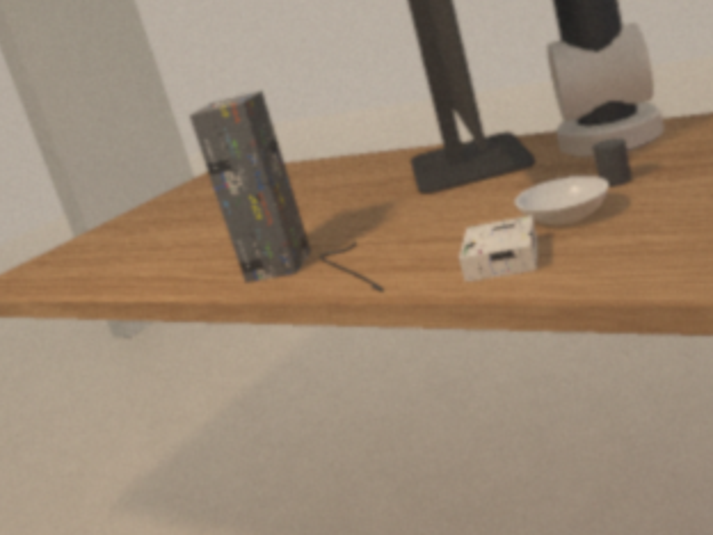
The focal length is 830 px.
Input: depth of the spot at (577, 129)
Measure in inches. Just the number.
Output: 43.5
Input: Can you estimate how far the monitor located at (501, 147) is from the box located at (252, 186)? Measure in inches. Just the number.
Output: 17.6
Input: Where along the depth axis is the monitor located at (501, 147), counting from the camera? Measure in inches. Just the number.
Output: 48.2
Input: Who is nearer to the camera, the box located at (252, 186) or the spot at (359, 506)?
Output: box located at (252, 186)
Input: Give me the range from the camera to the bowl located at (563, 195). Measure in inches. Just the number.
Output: 36.8
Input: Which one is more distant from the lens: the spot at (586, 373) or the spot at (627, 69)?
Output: spot at (586, 373)
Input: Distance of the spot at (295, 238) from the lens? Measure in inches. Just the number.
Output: 39.0
